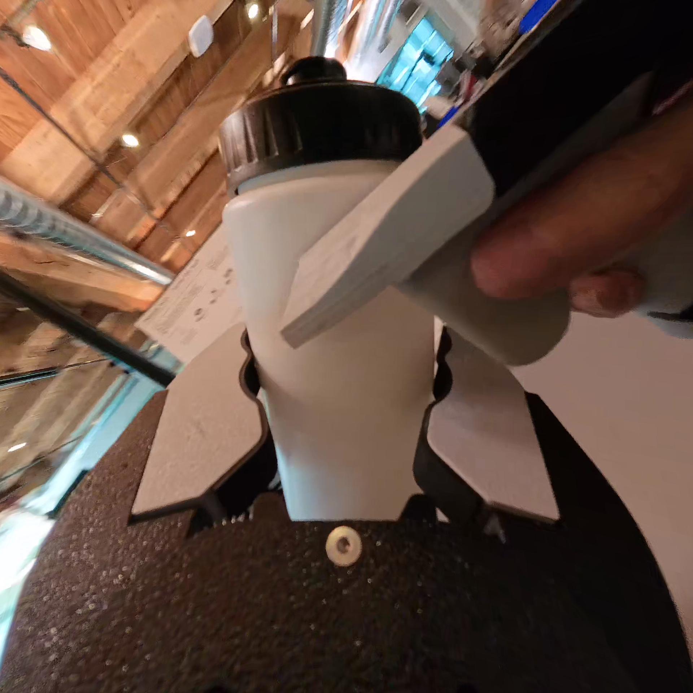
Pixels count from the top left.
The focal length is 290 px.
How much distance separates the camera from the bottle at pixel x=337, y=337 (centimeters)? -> 8.0
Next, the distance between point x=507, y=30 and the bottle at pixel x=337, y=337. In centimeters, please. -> 398.0
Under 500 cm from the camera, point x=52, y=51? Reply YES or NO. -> YES
